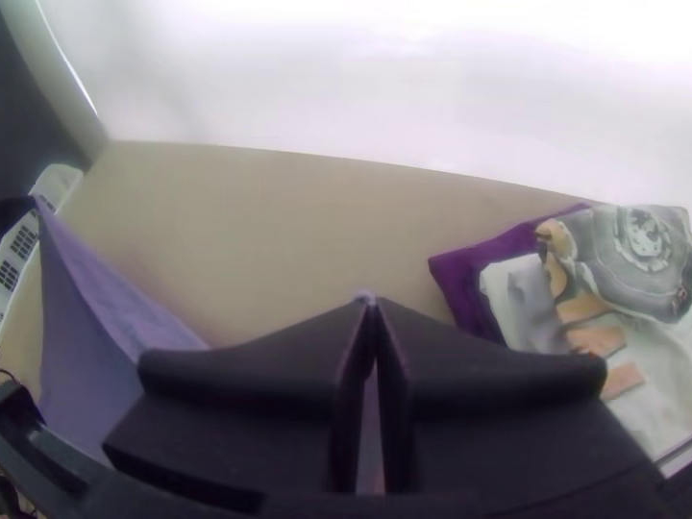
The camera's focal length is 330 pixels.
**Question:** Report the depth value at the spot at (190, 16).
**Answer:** Around 43.0 cm.

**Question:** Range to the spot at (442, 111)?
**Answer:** 46.0 cm or so.

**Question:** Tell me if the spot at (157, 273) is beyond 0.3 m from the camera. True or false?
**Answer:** True.

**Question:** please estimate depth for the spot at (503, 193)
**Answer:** Around 39.1 cm.

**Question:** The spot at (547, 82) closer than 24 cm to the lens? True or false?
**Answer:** False.

